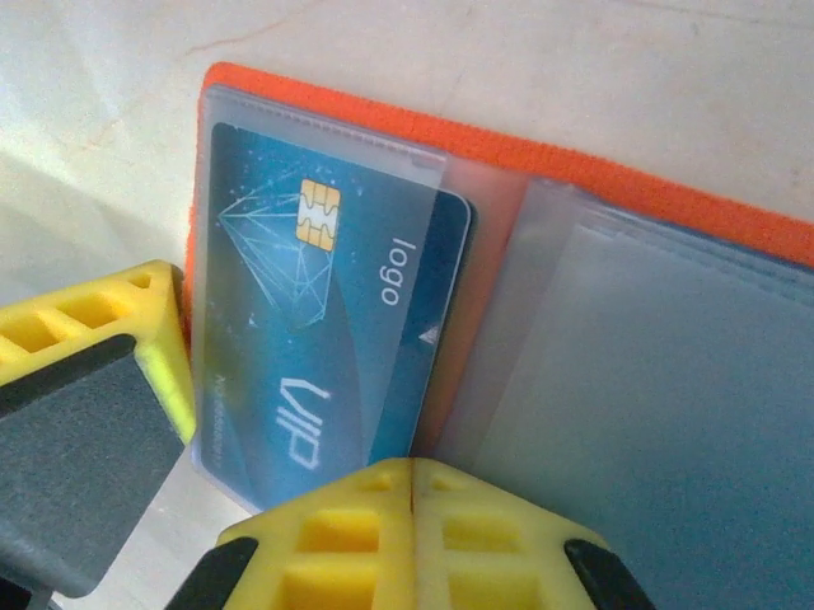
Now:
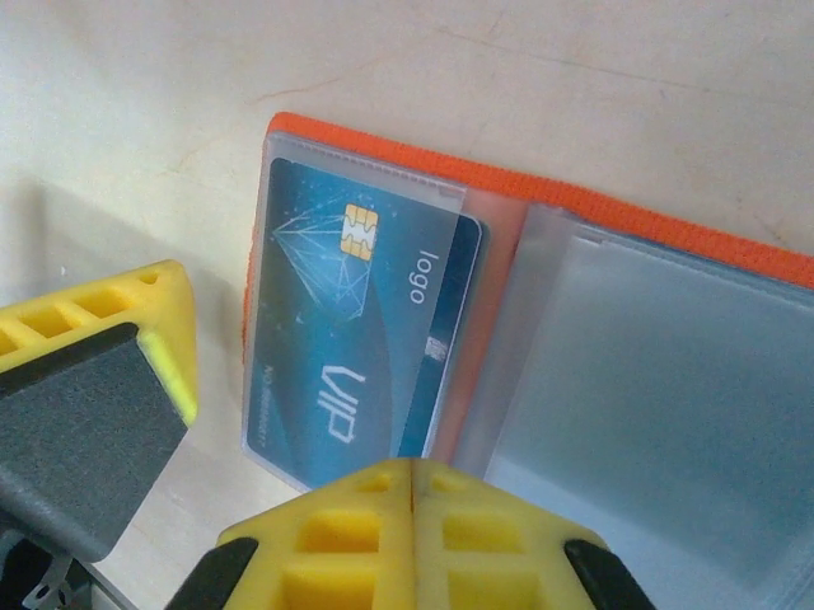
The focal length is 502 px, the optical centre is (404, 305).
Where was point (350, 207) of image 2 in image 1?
[306, 184]
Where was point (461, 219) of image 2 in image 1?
[440, 196]
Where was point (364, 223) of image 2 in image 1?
[324, 203]
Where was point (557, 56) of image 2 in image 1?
out of view
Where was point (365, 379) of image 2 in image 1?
[330, 395]
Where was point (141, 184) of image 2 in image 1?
[58, 161]
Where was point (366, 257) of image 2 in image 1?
[328, 246]
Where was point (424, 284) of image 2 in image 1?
[398, 280]
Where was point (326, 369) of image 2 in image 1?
[284, 381]
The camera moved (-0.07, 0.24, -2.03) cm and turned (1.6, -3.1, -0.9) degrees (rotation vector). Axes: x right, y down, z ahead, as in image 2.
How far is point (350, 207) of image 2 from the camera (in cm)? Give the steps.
In image 1: (306, 184)
Lens distortion: small
With the camera's turn undone = (306, 184) rotated by (-1.6, 3.1, 0.9) degrees = (336, 198)
Parallax in x = 336 − 350 = -14 px
Pixels from centre = 336 − 404 = -68 px
Depth = (focal length × move right − pixels from centre × move ahead) / parallax = (502 × (-0.07) − (-68) × (-2.03)) / (-14) = (-35.14 − 138.04) / (-14) = -173.18 / (-14) = 12.4 cm
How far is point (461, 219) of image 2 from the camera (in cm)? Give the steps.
In image 1: (440, 196)
Lens distortion: small
With the camera's turn undone = (440, 196) rotated by (-1.6, 3.1, 0.9) degrees = (469, 211)
Parallax in x = 469 − 461 = 8 px, too small to triangulate
Estimated depth ≈ 10.5 cm
